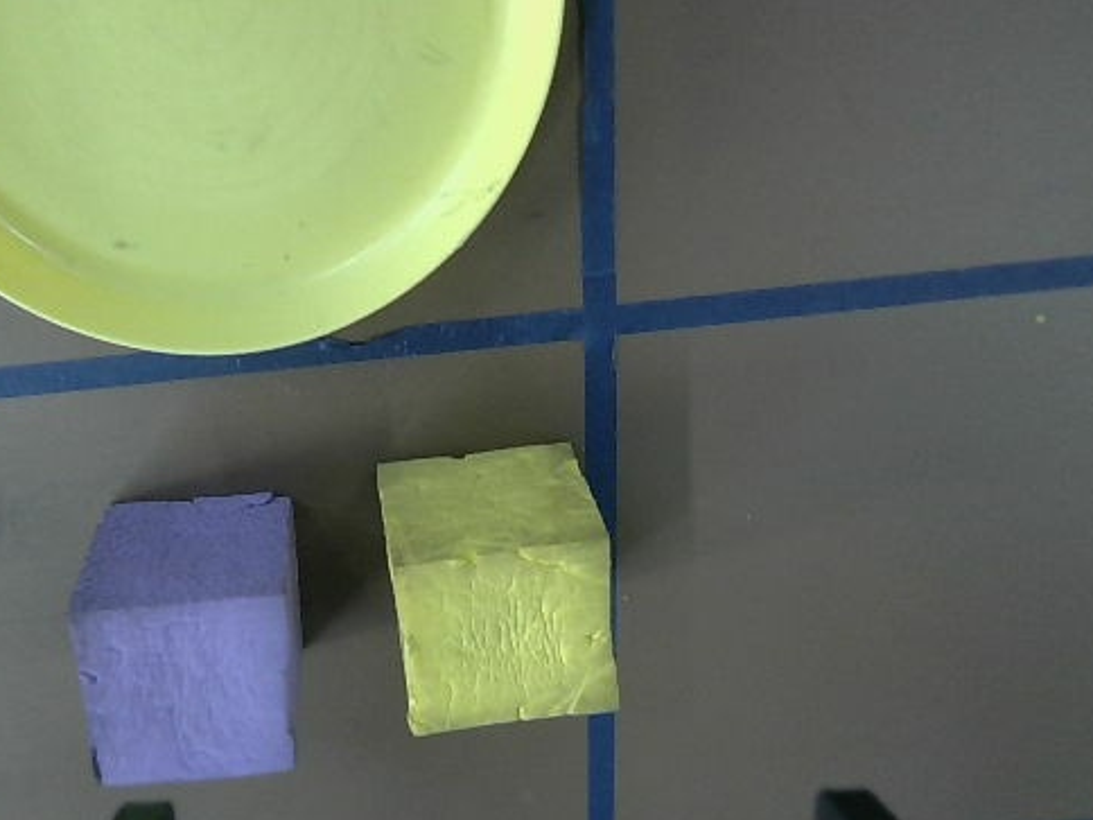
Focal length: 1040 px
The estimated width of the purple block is 6.1 cm.
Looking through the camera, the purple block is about 28.1 cm away.
